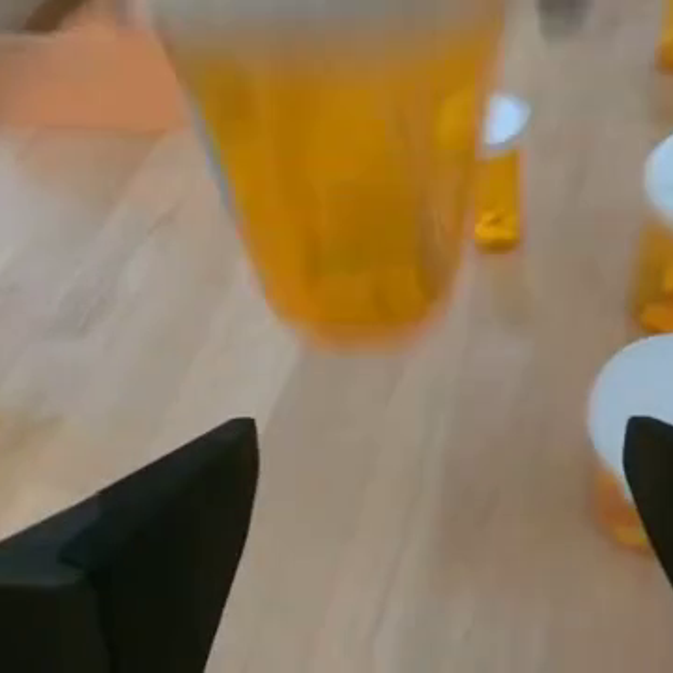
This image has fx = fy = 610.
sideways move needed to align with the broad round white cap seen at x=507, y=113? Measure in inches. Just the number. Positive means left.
-1.2
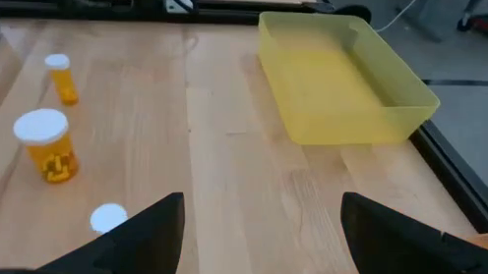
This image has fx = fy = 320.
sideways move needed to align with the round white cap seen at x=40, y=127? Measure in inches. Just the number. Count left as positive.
7.3
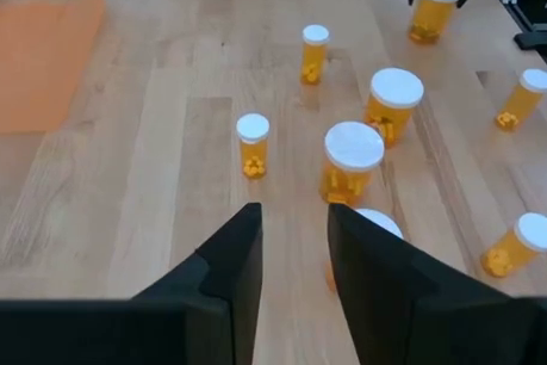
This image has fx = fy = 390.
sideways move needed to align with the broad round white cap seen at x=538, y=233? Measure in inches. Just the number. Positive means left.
-6.8
